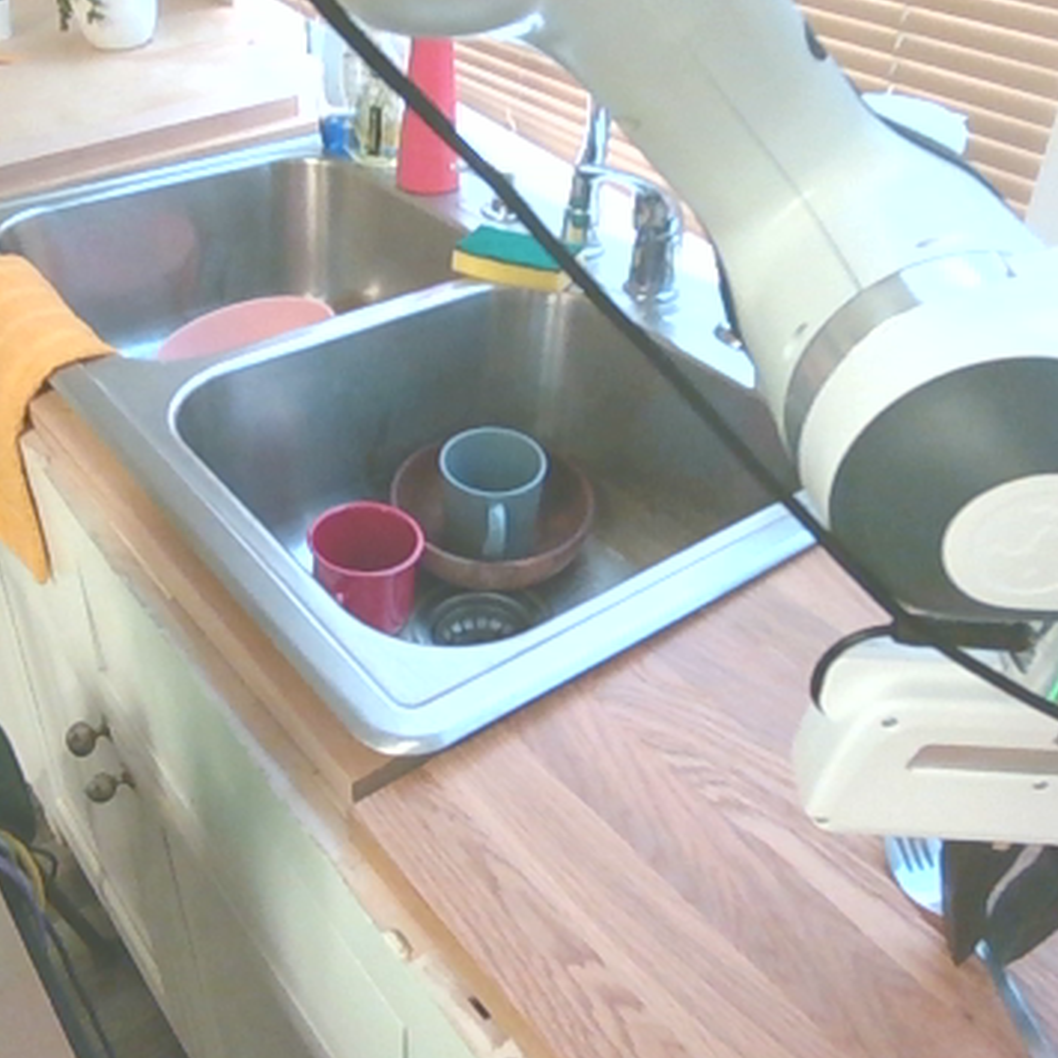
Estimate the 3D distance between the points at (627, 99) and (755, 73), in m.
0.038
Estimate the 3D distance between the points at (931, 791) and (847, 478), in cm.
16.9
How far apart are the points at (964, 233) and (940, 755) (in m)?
0.184
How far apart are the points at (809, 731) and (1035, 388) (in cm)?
18.7
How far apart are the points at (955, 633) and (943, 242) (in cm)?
13.5
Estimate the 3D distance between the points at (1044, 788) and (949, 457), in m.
0.188
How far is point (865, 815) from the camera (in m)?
0.425
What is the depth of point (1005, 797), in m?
0.415
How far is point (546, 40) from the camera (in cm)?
32.1
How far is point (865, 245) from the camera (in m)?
0.344
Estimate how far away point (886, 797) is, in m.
0.419
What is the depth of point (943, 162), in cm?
37.4
